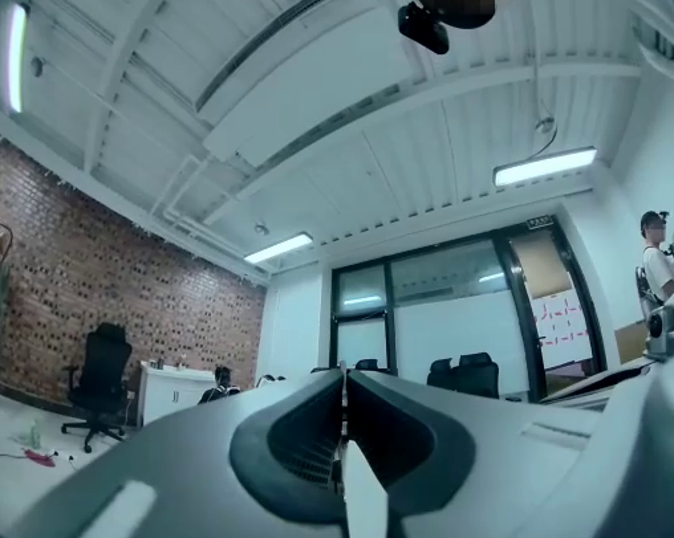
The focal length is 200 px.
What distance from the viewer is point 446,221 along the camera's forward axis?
2.354 meters

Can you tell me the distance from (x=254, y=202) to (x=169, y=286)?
1677 millimetres

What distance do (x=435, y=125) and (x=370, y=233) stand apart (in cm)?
169.1

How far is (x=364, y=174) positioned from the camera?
6.720ft

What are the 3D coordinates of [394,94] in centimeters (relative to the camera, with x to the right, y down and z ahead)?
(44.4, -137.9, 124.7)

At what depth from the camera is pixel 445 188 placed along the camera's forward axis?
2.123 m

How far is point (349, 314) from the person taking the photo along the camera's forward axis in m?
3.008

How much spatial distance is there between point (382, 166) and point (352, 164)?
12.66 inches

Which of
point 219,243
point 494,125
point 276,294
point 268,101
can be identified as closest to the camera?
point 268,101

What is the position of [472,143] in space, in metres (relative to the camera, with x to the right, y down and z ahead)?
(1.325, -1.241, 1.542)

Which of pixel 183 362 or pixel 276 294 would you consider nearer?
pixel 183 362

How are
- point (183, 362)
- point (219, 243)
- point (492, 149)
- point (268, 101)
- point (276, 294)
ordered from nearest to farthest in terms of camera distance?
point (268, 101) → point (492, 149) → point (183, 362) → point (219, 243) → point (276, 294)

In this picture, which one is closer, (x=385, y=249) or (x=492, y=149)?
(x=492, y=149)

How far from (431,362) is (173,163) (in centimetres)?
384.4

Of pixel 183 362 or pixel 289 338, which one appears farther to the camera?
pixel 289 338

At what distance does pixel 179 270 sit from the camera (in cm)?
249.5

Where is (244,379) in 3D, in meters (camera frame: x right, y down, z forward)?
(-1.557, 1.857, 2.942)

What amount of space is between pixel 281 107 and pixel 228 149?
58.0 centimetres

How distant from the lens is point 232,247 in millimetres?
2879

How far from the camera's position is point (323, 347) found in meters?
2.805

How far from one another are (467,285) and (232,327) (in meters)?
3.584

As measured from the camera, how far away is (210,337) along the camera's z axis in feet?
8.740

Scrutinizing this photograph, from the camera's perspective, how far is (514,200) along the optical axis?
1.932 metres
